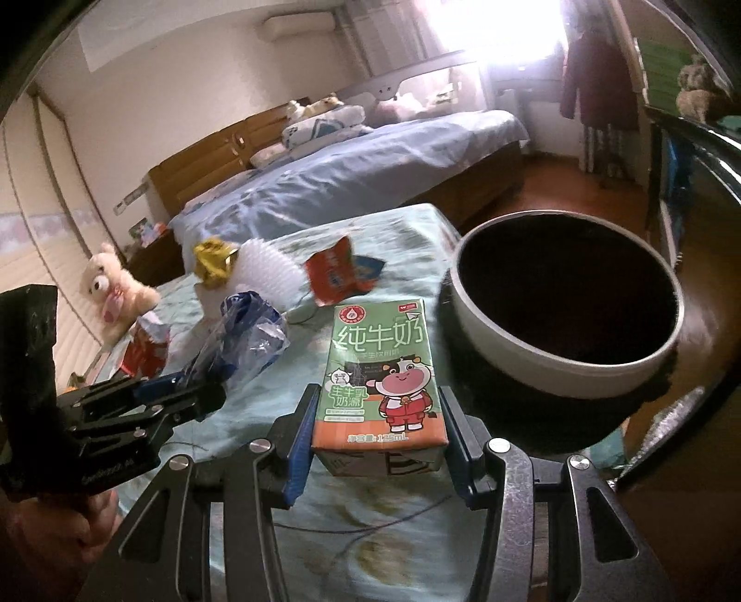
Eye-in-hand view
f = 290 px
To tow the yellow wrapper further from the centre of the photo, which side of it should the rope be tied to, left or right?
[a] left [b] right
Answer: a
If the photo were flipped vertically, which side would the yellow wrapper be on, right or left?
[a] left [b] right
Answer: a
